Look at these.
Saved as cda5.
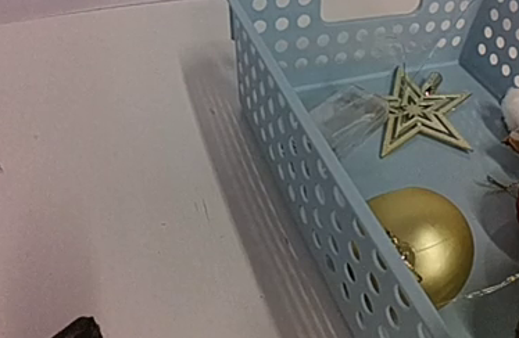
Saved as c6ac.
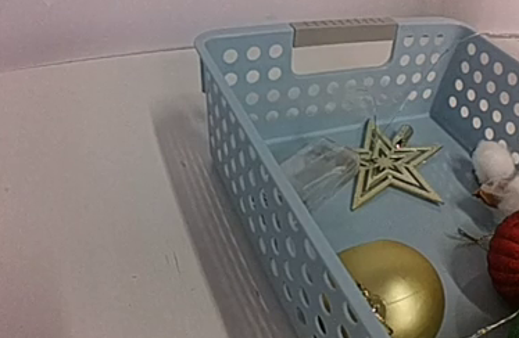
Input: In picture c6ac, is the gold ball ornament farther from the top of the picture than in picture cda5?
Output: yes
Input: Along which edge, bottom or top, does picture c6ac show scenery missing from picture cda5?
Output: top
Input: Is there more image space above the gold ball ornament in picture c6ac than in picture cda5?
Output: yes
